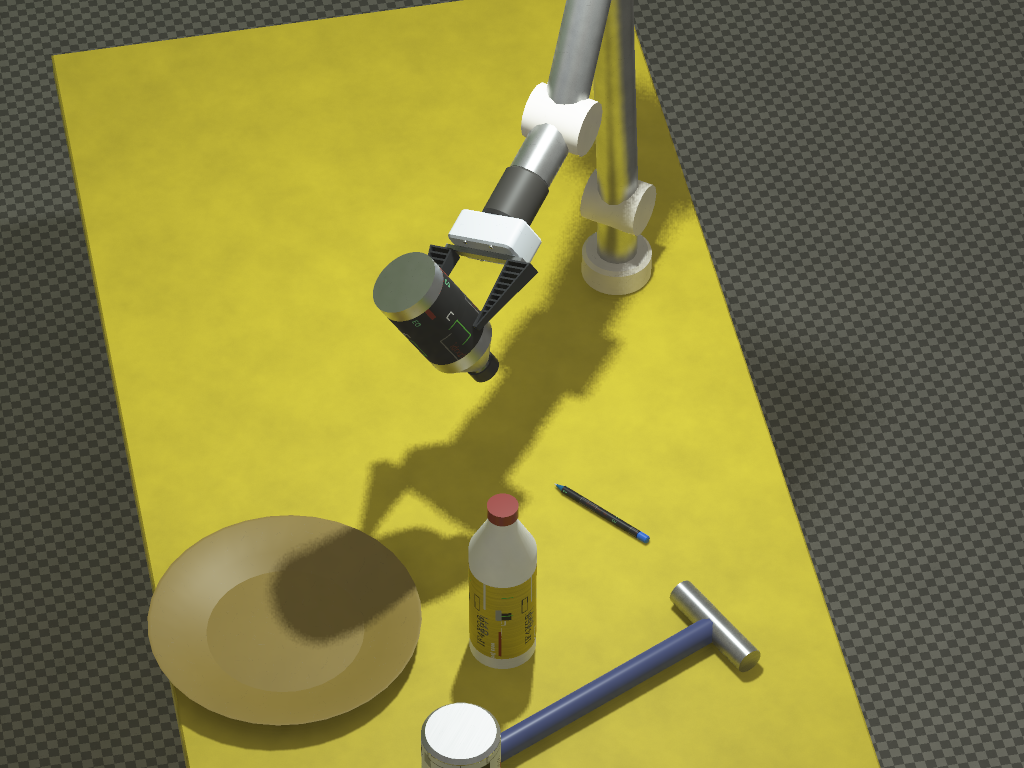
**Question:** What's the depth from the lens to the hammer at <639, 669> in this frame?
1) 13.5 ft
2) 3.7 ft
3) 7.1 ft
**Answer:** 1) 13.5 ft

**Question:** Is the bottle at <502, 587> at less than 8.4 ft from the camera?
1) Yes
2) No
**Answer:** 2) No

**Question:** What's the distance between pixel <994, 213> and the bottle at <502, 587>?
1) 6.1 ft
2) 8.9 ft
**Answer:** 1) 6.1 ft

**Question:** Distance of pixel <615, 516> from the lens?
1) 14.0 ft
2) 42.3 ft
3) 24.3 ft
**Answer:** 1) 14.0 ft

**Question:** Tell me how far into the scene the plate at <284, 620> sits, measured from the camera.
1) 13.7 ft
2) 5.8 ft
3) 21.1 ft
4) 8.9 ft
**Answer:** 1) 13.7 ft

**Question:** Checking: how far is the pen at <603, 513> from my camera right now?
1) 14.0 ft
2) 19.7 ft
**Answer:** 1) 14.0 ft

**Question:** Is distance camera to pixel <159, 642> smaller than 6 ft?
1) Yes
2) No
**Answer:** 2) No

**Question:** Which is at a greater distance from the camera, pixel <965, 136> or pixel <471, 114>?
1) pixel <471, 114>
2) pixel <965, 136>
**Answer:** 2) pixel <965, 136>

